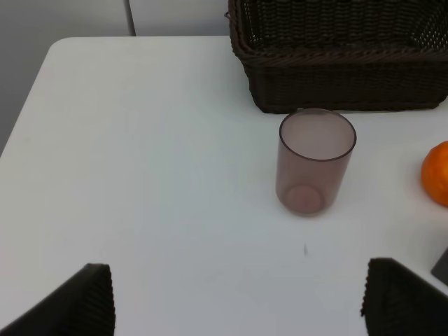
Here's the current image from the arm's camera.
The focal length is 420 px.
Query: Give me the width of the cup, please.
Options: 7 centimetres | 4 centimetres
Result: 7 centimetres
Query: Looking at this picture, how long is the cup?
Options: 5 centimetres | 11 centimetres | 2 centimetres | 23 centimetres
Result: 11 centimetres
